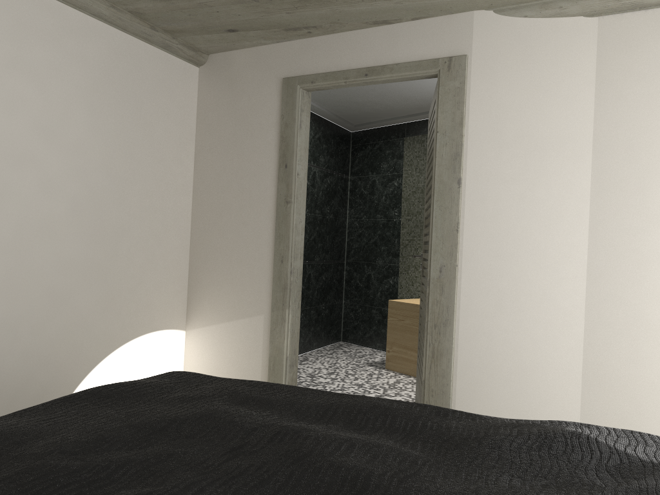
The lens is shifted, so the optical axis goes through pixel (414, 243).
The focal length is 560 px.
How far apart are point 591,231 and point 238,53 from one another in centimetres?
304

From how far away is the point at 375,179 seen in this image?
716 cm

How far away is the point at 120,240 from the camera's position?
13.0 ft

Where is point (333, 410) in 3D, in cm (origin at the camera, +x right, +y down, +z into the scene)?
(-25, 51, 174)

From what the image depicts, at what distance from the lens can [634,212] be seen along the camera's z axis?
124 inches

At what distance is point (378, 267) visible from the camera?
7.06 m

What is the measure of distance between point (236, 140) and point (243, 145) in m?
0.10

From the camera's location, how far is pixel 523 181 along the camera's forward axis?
3.40m

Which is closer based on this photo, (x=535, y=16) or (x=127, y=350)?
(x=535, y=16)

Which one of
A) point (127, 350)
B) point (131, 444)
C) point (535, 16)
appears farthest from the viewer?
point (127, 350)

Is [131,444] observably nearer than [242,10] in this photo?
Yes

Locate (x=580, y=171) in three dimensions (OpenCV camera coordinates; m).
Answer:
(0.97, -0.42, 3.29)

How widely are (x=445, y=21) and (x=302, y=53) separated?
3.78 ft

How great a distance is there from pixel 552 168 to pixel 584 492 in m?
2.39

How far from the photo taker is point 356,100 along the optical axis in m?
5.98

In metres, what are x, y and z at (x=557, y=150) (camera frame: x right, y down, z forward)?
(0.85, -0.55, 3.34)

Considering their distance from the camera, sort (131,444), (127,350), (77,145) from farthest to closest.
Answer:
(127,350) → (77,145) → (131,444)

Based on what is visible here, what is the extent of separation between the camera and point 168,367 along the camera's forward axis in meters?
4.47

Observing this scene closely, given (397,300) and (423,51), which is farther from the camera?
(397,300)

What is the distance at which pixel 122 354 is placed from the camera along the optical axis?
13.2 feet

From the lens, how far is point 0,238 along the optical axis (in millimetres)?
3166

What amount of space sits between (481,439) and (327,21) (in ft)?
10.4

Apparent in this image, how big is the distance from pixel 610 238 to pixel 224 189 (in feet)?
9.65
